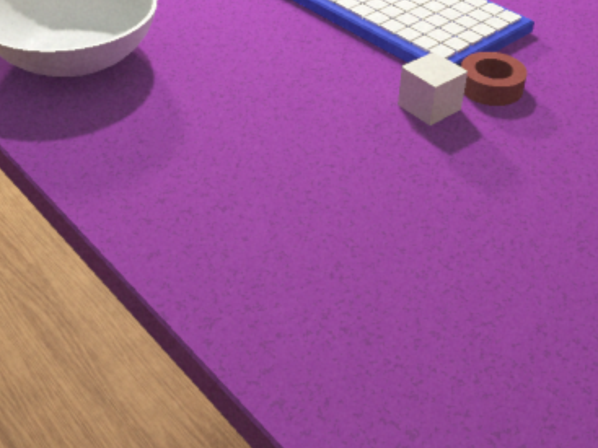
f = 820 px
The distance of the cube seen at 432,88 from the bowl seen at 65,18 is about 34.1 centimeters.
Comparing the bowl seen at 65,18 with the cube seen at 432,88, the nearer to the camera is the cube.
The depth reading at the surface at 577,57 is 71.9 centimeters.
